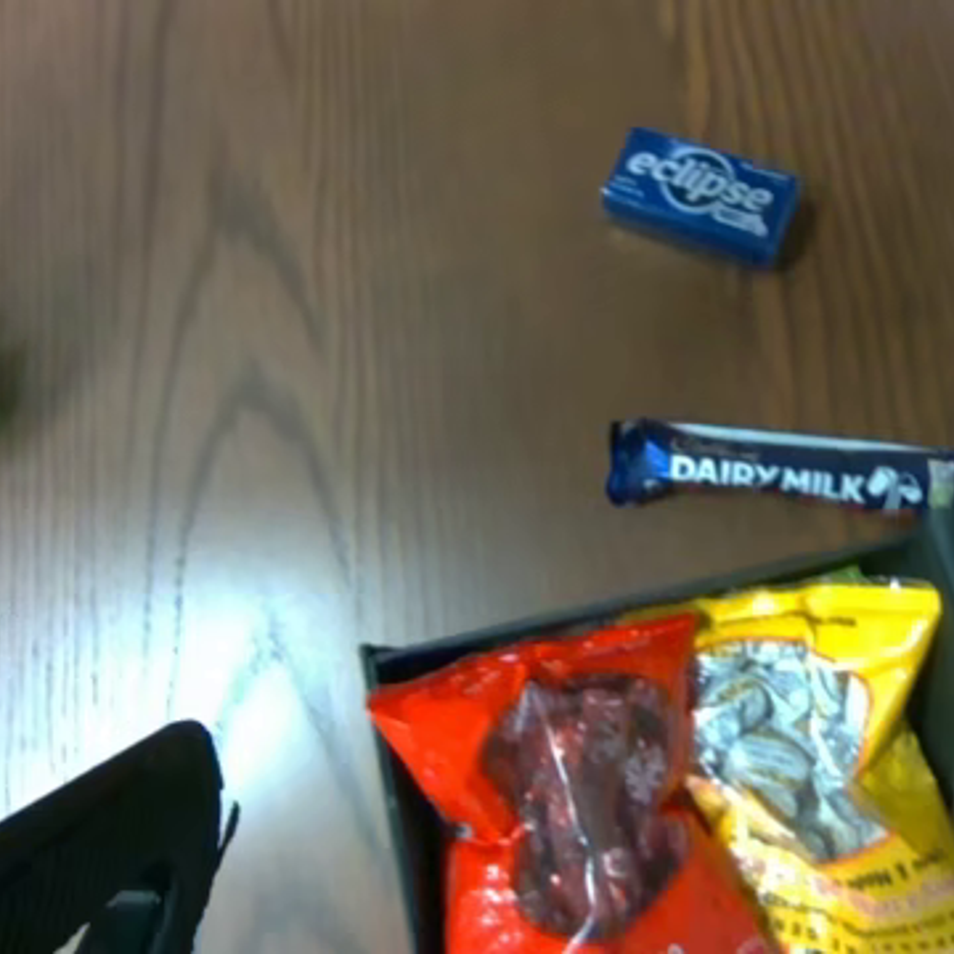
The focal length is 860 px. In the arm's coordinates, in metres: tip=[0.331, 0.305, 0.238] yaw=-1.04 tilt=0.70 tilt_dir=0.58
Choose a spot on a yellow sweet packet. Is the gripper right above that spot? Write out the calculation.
Yellow sweet packet: pixel (814, 793)
Spot straight below the gripper: (601, 741)
Gap right in the picture ≈ 0.068 m
Gap up in the picture ≈ -0.016 m
Picture right, in the arm's axes = (cos(yaw), sin(yaw)) = (cos(-1.04), sin(-1.04)) = (0.506, -0.862)
Picture up, in the arm's axes = (-sin(yaw), cos(yaw)) = (0.862, 0.506)
Move = gap right × picture right + gap up × picture up = 0.068 × (0.506, -0.862) + (-0.016) × (0.862, 0.506) = (0.021, -0.067) m
New position = tip + move = (0.331, 0.305) + (0.021, -0.067) = (0.352, 0.238) m
Distance to move = √(0.021² + (-0.067)²) = 0.070 m
Lined up (within 0.02 m)? 0.070 ≥ 0.02, so no
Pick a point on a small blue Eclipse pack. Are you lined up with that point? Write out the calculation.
Small blue Eclipse pack: pixel (692, 194)
Spot straight below the gripper: (601, 741)
Gap right in the picture ≈ 0.037 m
Gap up in the picture ≈ 0.219 m
Picture right, in the arm's axes = (cos(yaw), sin(yaw)) = (cos(-1.04), sin(-1.04)) = (0.506, -0.862)
Picture up, in the arm's axes = (-sin(yaw), cos(yaw)) = (0.862, 0.506)
Move = gap right × picture right + gap up × picture up = 0.037 × (0.506, -0.862) + 0.219 × (0.862, 0.506) = (0.207, 0.079) m
New position = tip + move = (0.331, 0.305) + (0.207, 0.079) = (0.538, 0.384) m
Distance to move = √(0.207² + 0.079²) = 0.222 m
Lined up (within 0.02 m)? 0.222 ≥ 0.02, so no
